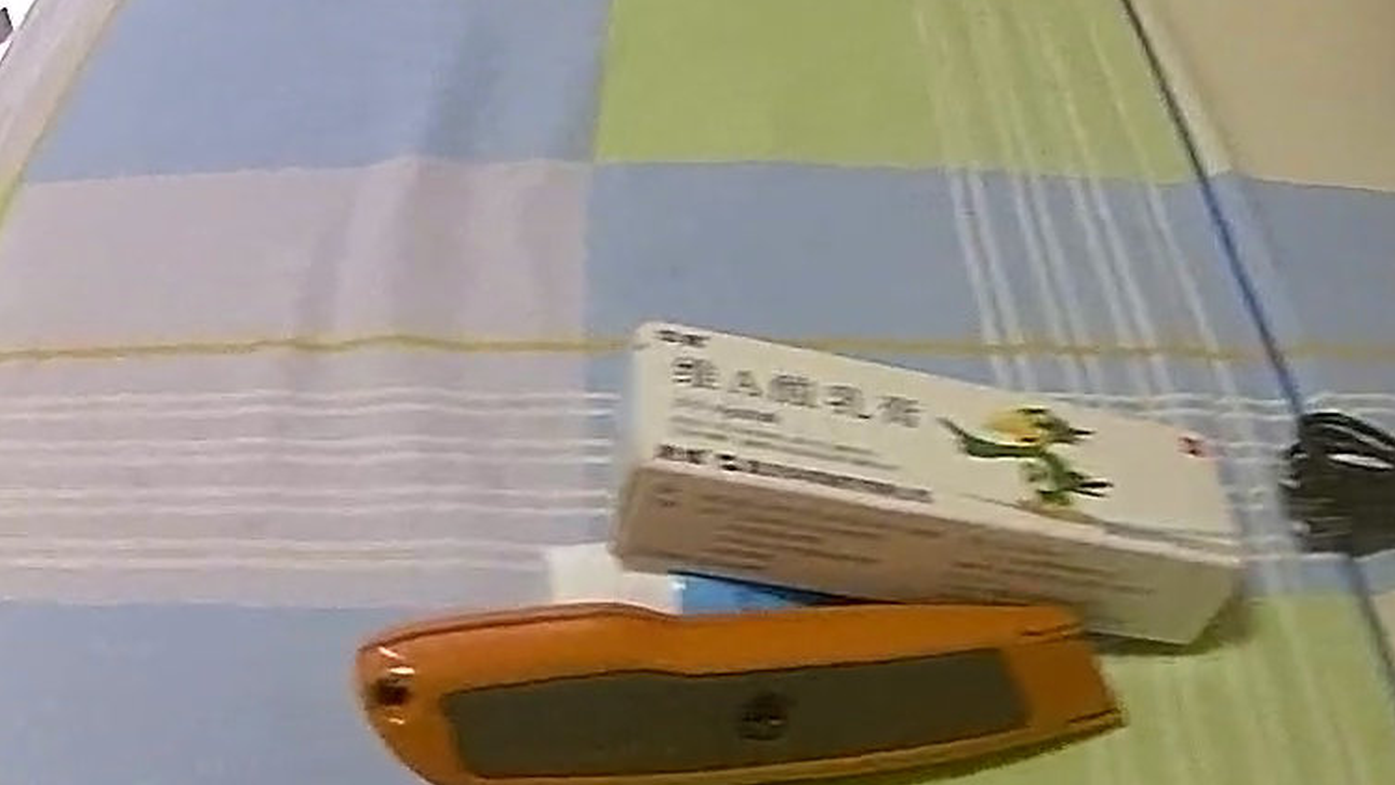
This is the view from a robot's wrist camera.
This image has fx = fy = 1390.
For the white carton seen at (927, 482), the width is 4.5 cm.
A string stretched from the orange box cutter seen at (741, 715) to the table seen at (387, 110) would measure 23.3 cm.
